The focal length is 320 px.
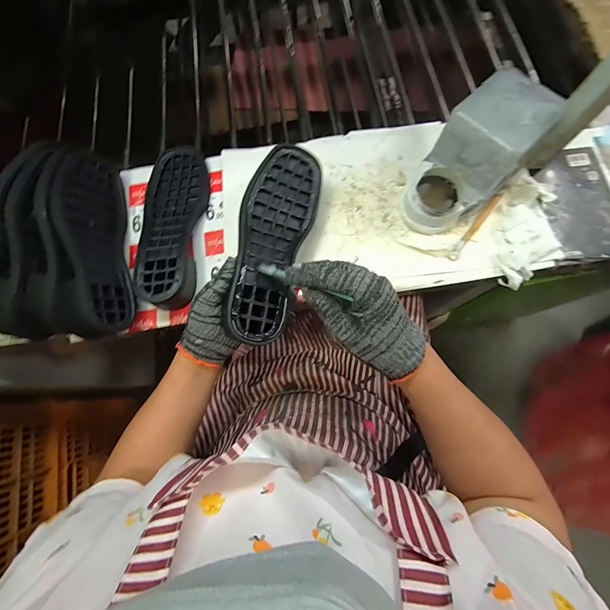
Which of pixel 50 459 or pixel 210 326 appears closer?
pixel 210 326

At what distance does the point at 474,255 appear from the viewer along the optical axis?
1.460 ft

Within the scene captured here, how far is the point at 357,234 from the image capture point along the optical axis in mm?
457

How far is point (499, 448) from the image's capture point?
30.0 cm

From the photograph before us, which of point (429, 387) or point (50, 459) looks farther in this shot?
point (50, 459)

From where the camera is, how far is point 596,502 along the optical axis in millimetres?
793

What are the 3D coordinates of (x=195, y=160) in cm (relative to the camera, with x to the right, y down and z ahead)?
(-17.4, -23.0, 49.5)

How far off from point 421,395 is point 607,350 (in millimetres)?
840

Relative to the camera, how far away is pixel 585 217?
18.15 inches

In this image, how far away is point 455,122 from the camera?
38.1 centimetres

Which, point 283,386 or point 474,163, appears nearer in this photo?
point 474,163

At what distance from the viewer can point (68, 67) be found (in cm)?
61.9

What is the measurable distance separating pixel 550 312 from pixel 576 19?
3.644 ft

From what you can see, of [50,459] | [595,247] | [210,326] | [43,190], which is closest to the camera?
[210,326]

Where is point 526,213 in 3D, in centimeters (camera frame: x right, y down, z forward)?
(31.4, -13.0, 44.0)

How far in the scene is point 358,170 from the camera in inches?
19.05

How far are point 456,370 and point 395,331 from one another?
1.157 m

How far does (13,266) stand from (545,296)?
1.297 m

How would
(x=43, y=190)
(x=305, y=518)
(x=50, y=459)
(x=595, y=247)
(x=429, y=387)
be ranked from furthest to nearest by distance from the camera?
(x=50, y=459) → (x=595, y=247) → (x=43, y=190) → (x=429, y=387) → (x=305, y=518)

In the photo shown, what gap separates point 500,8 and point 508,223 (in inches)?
21.35

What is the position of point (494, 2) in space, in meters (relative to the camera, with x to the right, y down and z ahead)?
(0.393, -0.629, 0.627)

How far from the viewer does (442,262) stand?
1.440ft

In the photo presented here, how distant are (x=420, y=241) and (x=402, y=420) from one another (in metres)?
0.259
